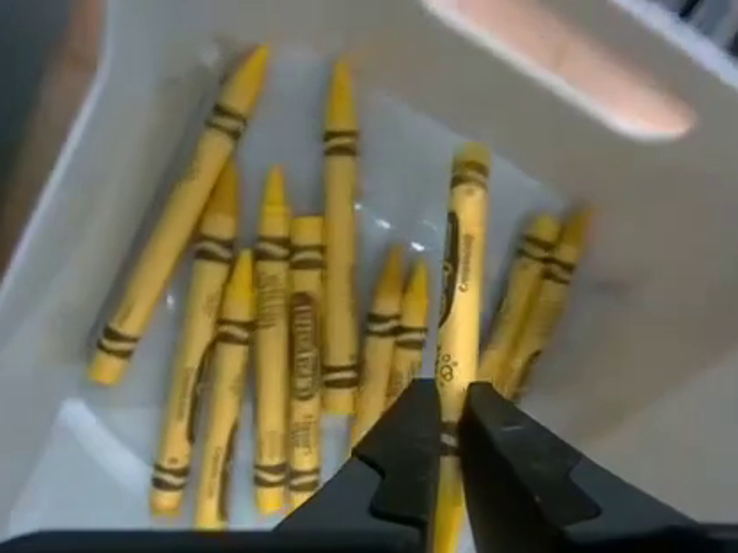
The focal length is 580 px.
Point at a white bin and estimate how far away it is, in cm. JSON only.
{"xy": [737, 282], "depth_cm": 11.7}
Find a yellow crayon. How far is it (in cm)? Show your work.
Position in the image: (121, 334)
Opposite edges: (98, 381), (263, 46)
Apparent size = √((263 − 98)² + (381 − 46)²) = 373 px
Real size ≈ 9.3 cm
Depth = focal length × real size ÷ apparent size = 580 × 9.3 ÷ 373 = 14.5 cm
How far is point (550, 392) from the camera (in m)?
0.164
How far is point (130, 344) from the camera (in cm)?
14.4
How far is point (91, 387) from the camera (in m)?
0.148
